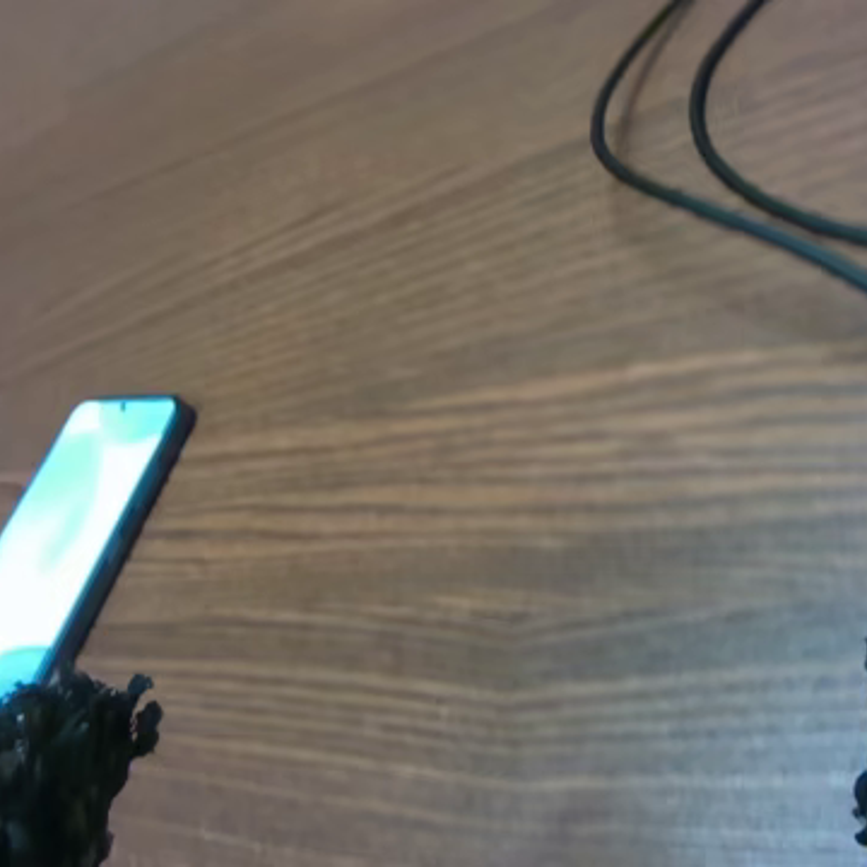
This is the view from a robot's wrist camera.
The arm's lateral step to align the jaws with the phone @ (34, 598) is 17.2 centimetres left.
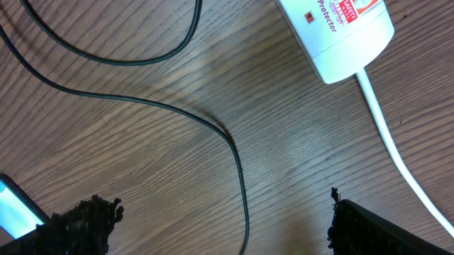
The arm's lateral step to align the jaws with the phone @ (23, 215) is 28.9 centimetres left.
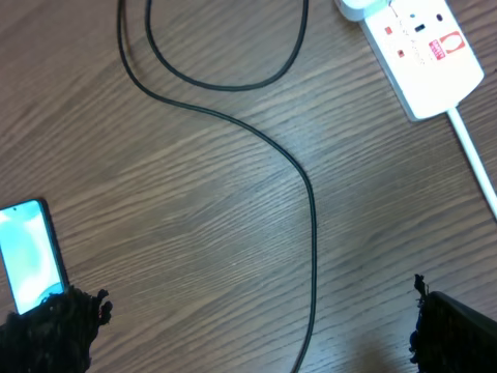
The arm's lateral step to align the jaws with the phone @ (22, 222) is 28.2 centimetres left.
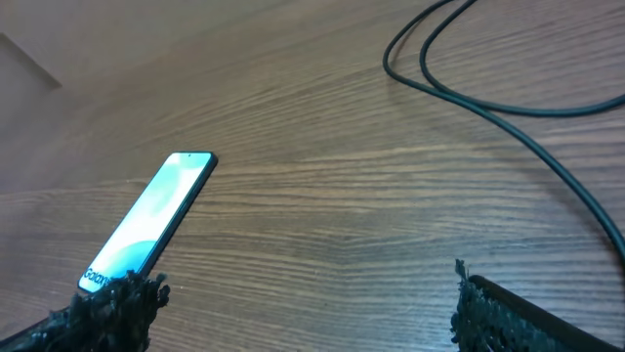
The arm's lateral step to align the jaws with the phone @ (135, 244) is 15.8 centimetres left.
